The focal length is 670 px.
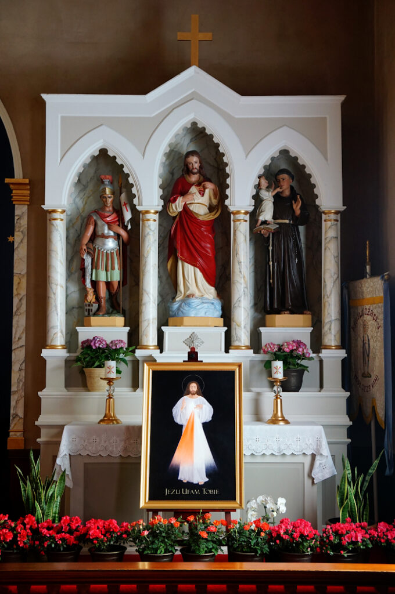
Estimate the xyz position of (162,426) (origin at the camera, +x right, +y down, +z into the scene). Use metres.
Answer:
(-0.28, 1.06, 5.43)

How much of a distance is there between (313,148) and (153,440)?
10.8ft

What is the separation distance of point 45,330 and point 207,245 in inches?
79.1

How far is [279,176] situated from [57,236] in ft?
7.62

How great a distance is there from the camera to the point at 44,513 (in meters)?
4.77

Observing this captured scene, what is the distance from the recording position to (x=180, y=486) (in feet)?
17.2

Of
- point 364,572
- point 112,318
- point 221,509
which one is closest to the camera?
point 364,572

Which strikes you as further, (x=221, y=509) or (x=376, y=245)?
(x=376, y=245)

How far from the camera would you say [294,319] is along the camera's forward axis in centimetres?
658

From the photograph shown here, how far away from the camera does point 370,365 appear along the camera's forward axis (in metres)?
6.26

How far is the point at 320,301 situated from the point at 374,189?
1.40m

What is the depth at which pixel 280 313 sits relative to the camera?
263 inches

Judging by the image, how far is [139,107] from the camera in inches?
262

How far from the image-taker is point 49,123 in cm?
666

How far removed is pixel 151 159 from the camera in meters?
6.64

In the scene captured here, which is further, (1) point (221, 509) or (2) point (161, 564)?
(1) point (221, 509)

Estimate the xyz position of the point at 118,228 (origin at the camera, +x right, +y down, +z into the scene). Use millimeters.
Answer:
(-792, -693, 6699)

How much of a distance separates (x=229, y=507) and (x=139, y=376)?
6.07 feet

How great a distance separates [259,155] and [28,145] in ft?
8.36

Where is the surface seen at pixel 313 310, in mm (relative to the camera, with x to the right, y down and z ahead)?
(1216, 136, 6949)

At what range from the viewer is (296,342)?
637 centimetres

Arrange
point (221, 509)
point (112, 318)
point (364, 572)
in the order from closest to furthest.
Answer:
point (364, 572) → point (221, 509) → point (112, 318)
